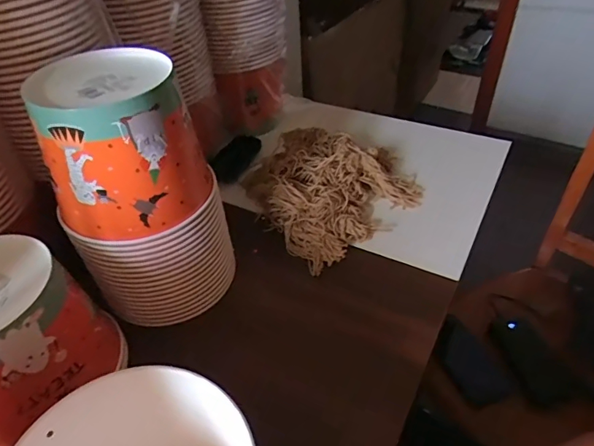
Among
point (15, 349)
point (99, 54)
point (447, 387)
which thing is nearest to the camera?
point (15, 349)

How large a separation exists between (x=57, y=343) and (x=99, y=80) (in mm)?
245

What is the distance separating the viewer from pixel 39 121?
1.224 feet

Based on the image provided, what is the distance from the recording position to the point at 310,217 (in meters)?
0.604

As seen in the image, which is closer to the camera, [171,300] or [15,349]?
[15,349]

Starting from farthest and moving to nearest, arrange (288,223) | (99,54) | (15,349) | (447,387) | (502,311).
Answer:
(502,311) → (447,387) → (288,223) → (99,54) → (15,349)

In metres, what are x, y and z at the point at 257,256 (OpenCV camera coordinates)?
(-0.052, 0.044, 0.582)

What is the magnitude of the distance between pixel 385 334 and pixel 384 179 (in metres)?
0.255

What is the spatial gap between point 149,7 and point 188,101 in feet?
0.429

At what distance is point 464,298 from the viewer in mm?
836

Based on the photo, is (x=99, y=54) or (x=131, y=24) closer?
(x=99, y=54)

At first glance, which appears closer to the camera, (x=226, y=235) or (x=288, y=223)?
(x=226, y=235)

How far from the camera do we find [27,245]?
420 millimetres

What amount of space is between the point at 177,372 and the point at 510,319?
0.709m

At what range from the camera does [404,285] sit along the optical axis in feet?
1.779

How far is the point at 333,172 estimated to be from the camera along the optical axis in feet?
2.095

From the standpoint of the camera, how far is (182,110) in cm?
42.1

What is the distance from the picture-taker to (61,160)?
38.6cm

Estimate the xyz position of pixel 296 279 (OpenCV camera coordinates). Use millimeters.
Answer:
(-1, 70, 556)

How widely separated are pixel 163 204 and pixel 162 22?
264mm

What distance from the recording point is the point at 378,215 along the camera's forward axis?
0.653 m

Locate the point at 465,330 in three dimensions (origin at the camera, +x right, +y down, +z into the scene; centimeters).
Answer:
(29.7, 19.0, 78.4)

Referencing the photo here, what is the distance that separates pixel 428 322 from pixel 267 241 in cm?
23.3
